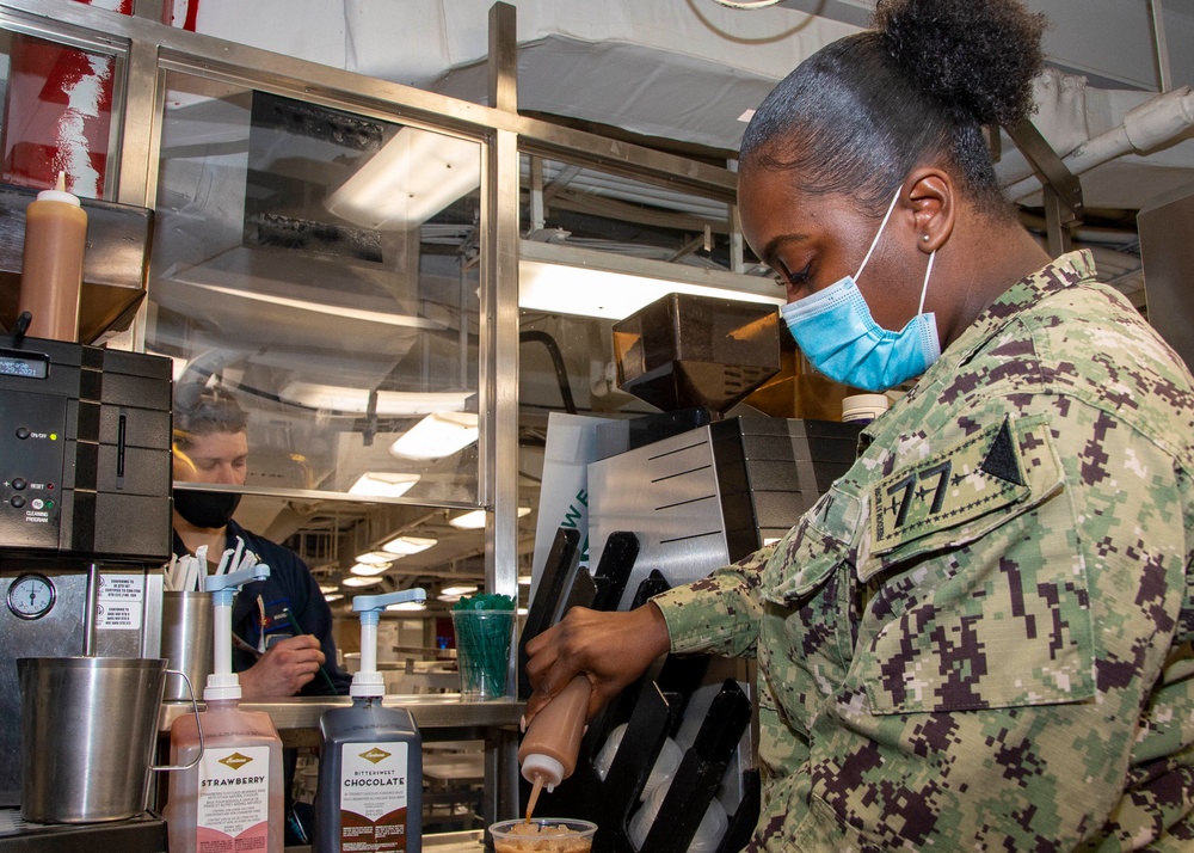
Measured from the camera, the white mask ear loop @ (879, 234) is 1.3 m away.
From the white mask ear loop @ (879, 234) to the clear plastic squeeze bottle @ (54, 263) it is 0.8 m.
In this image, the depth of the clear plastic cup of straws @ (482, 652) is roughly 1.9 m.
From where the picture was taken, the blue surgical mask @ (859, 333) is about 1.4 m away.
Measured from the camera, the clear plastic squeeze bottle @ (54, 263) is 1.5 m away.
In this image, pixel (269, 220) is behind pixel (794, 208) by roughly 0.7 m.
